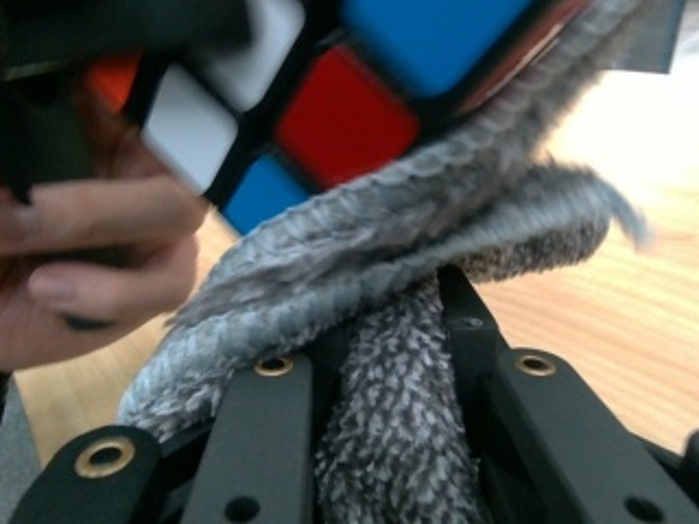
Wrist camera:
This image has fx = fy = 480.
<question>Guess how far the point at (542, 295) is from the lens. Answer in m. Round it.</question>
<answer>0.27</answer>
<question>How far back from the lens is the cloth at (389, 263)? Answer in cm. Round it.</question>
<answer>8</answer>
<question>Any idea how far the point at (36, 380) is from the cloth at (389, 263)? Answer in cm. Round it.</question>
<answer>30</answer>
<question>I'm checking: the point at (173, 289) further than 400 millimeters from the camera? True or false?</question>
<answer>False.</answer>
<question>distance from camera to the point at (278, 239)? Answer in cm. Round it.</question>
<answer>8</answer>
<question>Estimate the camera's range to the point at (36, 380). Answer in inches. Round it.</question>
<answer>11</answer>
